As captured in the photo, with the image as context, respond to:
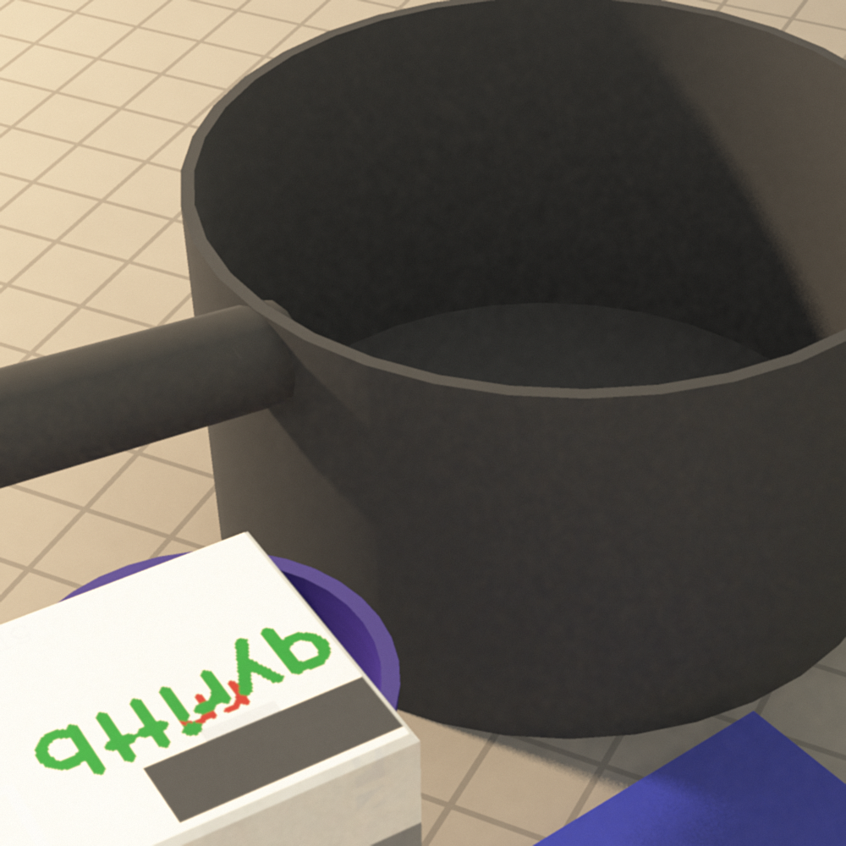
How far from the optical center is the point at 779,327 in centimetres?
58.1

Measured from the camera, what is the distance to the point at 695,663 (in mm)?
476

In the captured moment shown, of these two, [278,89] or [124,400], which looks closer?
[124,400]

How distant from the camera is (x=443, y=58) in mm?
562

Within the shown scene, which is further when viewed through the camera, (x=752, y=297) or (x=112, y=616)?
(x=752, y=297)

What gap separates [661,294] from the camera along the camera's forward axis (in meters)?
0.600

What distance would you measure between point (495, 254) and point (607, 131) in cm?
4.7

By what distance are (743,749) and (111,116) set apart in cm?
32.9

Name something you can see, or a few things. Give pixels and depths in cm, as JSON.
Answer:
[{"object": "pot", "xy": [519, 268], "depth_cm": 60.3}]

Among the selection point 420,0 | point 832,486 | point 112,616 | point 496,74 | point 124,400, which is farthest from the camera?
point 420,0

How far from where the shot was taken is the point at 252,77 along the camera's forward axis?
20.71 inches

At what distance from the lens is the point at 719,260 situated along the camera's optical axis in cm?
58.5

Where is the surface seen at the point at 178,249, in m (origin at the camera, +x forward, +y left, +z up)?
(0.641, 0.071, 0.050)

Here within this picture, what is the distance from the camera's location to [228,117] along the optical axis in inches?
20.37

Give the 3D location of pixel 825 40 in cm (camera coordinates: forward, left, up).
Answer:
(73.7, -13.4, 12.7)

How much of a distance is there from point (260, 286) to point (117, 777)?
343 mm

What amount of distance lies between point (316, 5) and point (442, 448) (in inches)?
14.04

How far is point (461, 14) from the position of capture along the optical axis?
1.825ft
